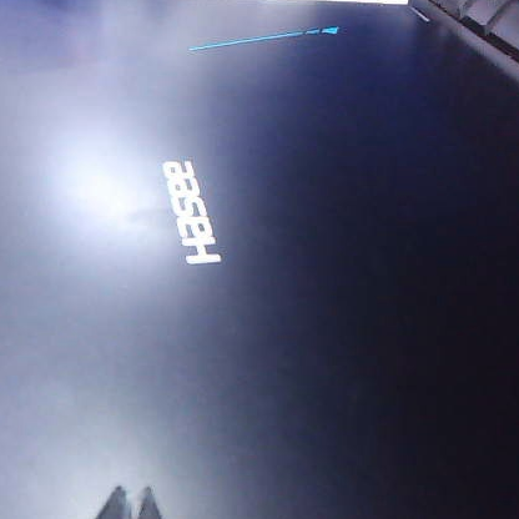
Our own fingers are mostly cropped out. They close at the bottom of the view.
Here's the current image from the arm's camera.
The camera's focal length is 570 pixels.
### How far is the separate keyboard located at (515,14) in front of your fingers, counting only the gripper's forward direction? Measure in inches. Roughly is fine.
Approximately 10in.

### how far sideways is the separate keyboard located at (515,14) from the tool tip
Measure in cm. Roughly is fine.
Approximately 17cm to the right.

